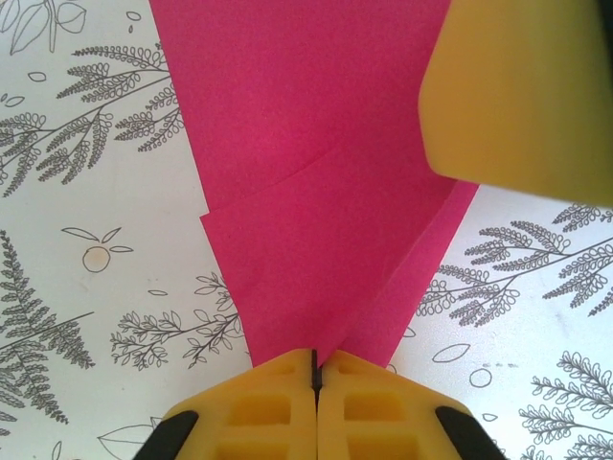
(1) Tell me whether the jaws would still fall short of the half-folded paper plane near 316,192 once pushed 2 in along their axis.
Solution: no
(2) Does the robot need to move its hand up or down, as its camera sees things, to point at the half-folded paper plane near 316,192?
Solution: Up, toward the half-folded paper plane near 316,192.
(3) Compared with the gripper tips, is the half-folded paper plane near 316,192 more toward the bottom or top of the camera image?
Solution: The half-folded paper plane near 316,192 is nearer the top of the camera image than the gripper tips.
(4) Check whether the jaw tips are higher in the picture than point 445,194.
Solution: No.
